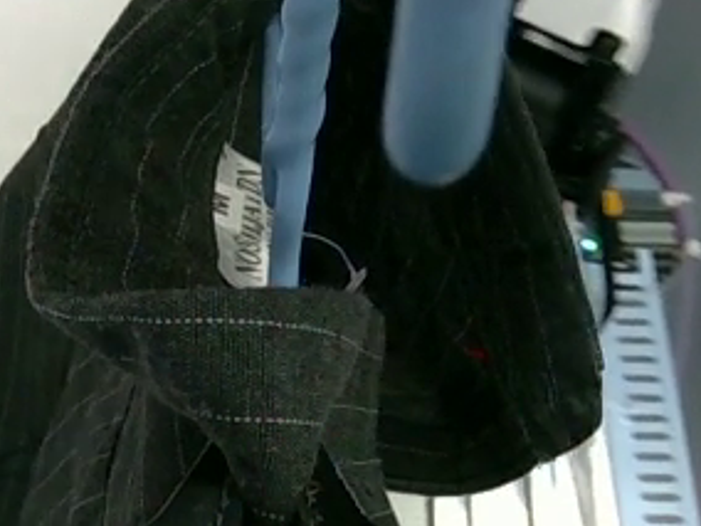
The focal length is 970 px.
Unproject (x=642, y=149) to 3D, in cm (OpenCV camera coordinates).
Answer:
(16.9, -6.5, 58.8)

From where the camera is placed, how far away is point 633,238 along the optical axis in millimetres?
558

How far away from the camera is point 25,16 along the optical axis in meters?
0.622

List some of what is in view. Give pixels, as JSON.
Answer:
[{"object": "hanger", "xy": [304, 43]}]

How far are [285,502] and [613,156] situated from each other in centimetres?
35.6

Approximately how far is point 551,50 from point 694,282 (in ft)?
0.629

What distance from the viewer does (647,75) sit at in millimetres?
625

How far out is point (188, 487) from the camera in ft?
0.383

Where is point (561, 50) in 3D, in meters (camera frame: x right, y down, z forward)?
(0.087, -0.088, 0.421)

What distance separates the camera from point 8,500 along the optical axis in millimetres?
432

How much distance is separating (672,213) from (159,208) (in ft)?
1.555

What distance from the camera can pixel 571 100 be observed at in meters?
0.420

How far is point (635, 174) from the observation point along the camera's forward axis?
1.903ft

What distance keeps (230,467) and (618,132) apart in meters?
0.359

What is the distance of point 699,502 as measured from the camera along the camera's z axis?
0.481m
